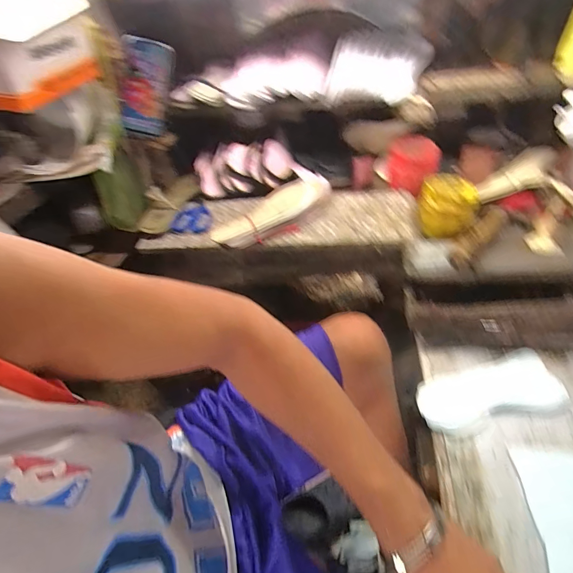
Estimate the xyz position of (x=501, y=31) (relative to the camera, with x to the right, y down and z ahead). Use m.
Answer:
(0.476, -0.564, 0.784)

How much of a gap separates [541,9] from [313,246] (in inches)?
24.21

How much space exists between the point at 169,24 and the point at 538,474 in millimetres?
1181

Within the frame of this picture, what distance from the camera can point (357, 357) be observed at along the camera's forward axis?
0.552m

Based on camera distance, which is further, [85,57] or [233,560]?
[85,57]

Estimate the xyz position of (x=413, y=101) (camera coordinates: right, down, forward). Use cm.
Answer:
(24.1, -34.8, 67.8)

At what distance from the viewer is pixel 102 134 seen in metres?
0.824

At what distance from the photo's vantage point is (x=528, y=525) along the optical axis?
51.2cm

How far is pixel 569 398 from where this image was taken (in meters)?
0.611

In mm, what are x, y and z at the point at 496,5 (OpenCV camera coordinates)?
(515, -686, 866)

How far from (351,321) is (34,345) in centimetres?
42.2

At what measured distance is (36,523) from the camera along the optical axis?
8.36 inches

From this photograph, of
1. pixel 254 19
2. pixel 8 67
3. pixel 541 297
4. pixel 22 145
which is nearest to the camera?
pixel 8 67

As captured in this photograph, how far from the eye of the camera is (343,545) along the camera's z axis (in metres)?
0.875

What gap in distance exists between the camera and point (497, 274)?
0.645 metres

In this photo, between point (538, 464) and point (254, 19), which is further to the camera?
point (254, 19)

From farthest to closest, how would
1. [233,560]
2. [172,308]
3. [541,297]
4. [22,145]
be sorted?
[22,145]
[541,297]
[233,560]
[172,308]

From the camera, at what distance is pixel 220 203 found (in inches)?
33.67

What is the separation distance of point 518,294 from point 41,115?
3.586 feet

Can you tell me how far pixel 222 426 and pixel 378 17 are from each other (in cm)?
101.7

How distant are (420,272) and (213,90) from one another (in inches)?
22.88

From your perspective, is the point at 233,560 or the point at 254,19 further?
the point at 254,19

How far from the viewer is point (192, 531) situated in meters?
0.377
